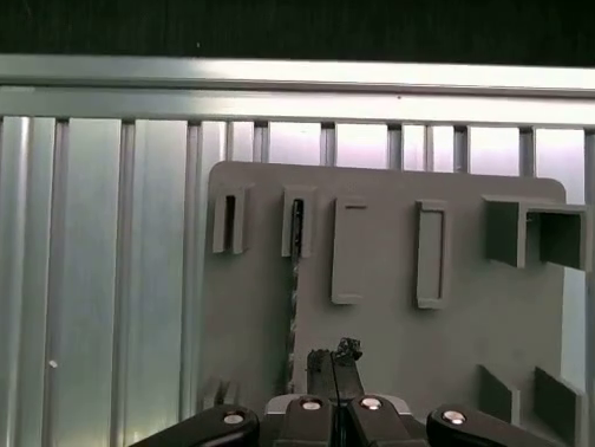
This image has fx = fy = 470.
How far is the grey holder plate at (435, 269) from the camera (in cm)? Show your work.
Actual size ≈ 20.5 cm
Edges: (204, 293), (561, 312)
Apparent size = √((561 - 204)² + (312 - 293)²) = 358 px
Depth = focal length · actual size / apparent size = 470 · 20.5 / 358 = 26.9 cm
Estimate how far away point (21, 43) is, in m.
1.088
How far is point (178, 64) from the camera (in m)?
0.276
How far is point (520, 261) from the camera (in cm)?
23.0
